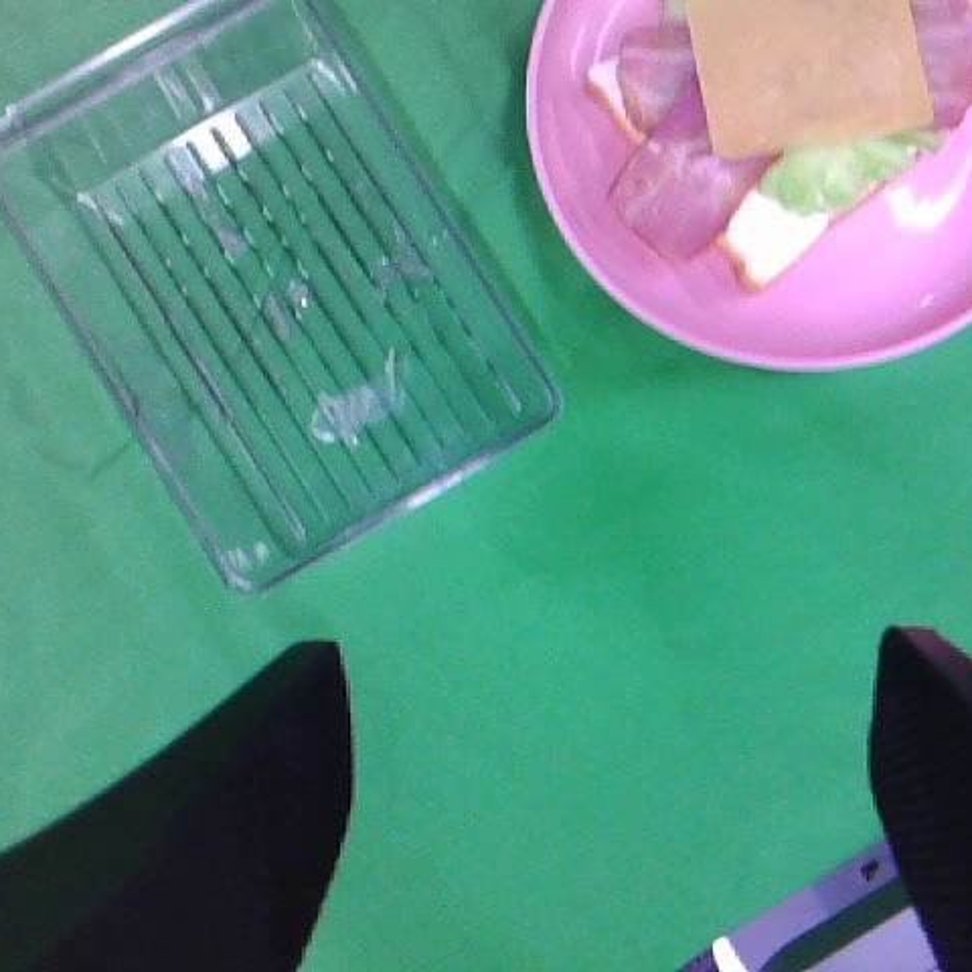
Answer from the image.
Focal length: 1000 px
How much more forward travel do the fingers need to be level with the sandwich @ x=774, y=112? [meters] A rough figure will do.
0.29 meters
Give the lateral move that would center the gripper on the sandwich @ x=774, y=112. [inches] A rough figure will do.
right by 3 inches
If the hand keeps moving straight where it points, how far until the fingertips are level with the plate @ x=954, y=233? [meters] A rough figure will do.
0.30 meters
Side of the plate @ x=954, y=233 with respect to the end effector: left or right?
right
